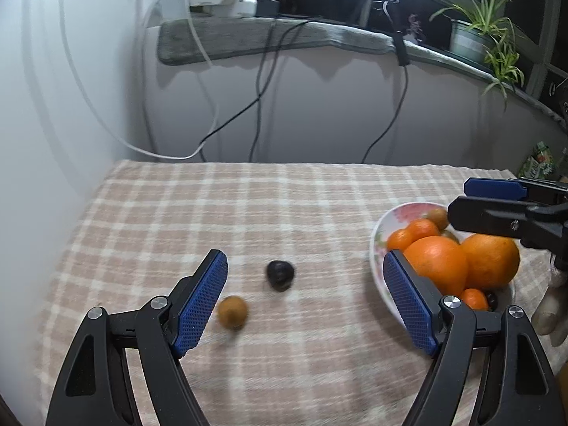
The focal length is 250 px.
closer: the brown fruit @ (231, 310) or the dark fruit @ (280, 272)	brown fruit
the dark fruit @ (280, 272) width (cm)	2.3
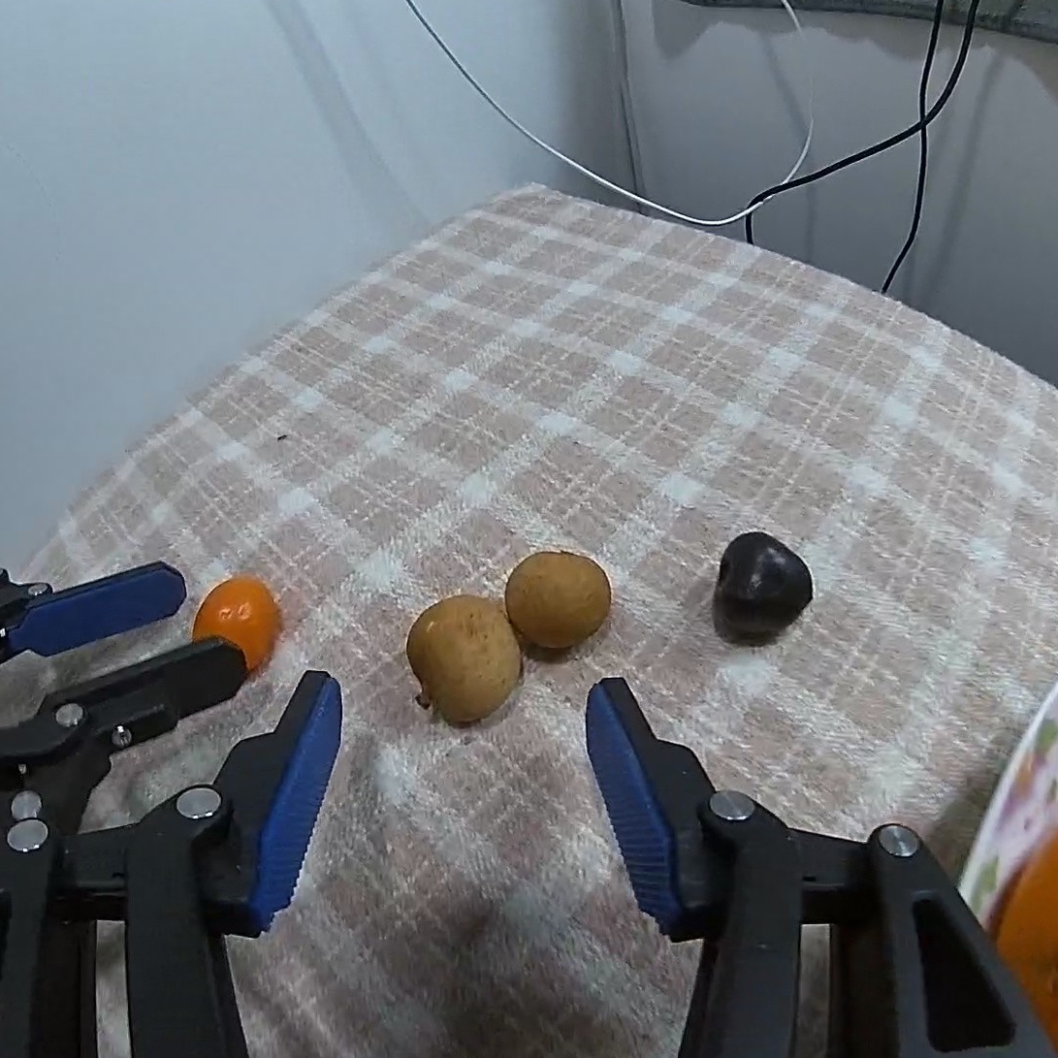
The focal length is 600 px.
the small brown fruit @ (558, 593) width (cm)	2.6
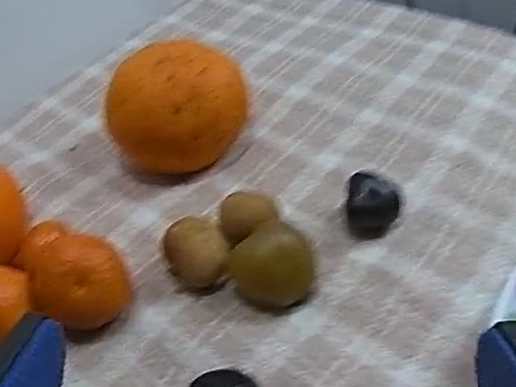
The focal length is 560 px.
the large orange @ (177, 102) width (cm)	7.0
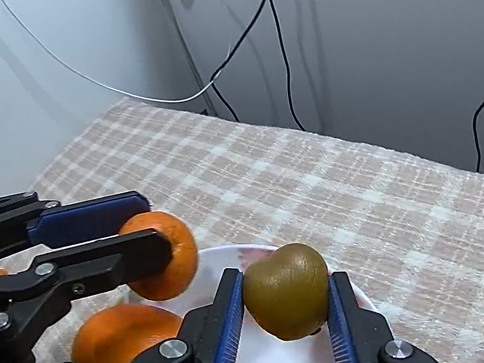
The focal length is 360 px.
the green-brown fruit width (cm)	2.8
